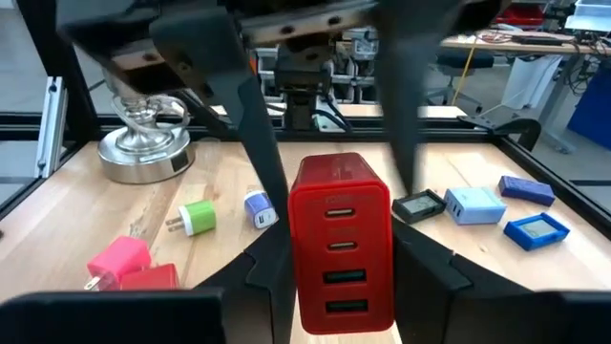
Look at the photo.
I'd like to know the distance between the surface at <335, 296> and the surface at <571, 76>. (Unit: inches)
~118.6 in.
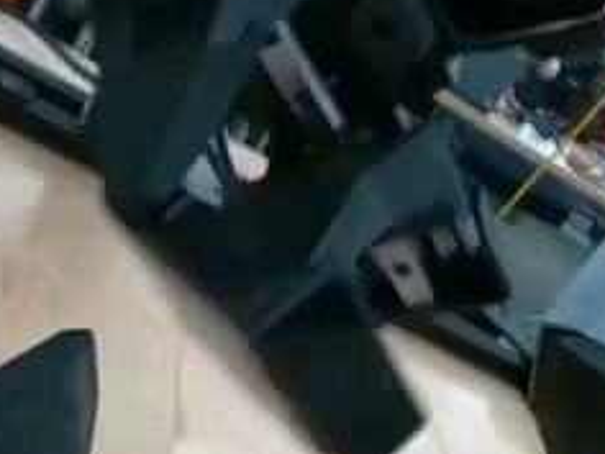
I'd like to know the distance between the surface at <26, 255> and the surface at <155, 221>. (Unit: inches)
~11.4 in.
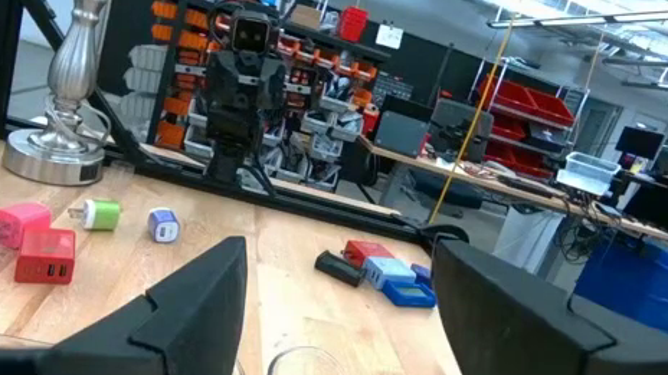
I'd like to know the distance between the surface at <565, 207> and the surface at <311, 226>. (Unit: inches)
~83.2 in.
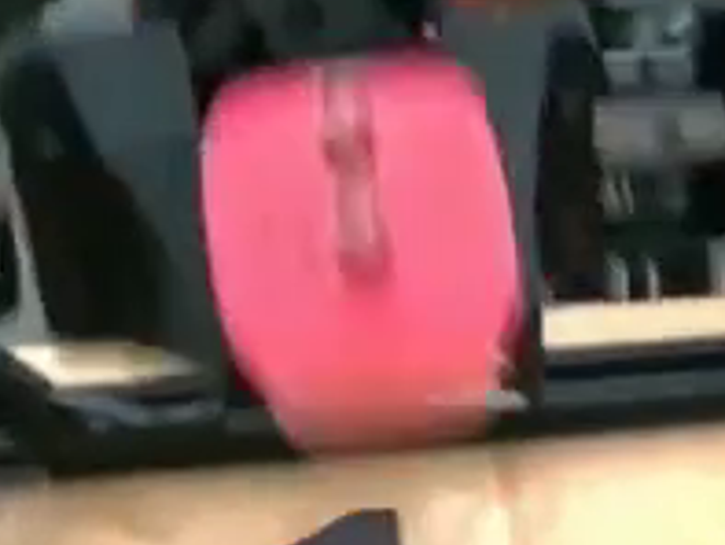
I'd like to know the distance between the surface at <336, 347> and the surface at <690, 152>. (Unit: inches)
~5.3 in.
